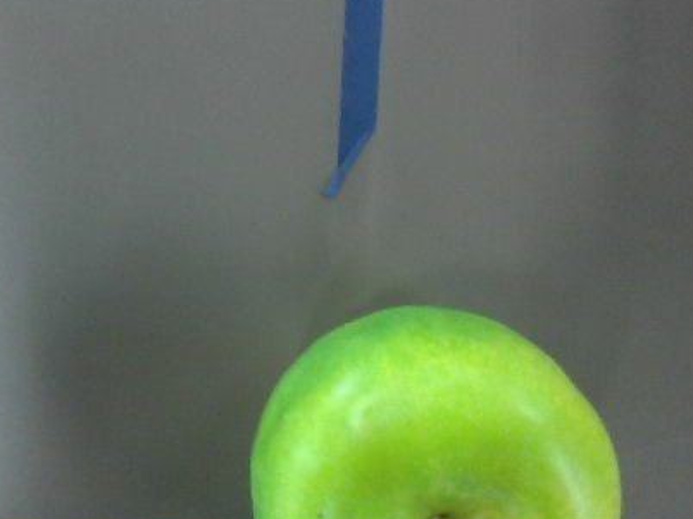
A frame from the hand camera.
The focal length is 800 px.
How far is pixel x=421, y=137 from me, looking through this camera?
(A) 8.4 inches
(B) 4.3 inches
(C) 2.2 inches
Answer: (A) 8.4 inches
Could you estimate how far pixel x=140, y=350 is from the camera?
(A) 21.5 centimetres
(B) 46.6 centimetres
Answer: (A) 21.5 centimetres
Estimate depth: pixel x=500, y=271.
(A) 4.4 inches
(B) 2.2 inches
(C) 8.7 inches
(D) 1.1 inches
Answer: (C) 8.7 inches
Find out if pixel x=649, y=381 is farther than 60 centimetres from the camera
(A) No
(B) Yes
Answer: (A) No
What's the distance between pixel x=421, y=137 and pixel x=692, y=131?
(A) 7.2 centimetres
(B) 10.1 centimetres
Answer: (A) 7.2 centimetres
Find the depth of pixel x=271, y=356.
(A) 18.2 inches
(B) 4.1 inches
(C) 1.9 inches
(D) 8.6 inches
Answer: (D) 8.6 inches
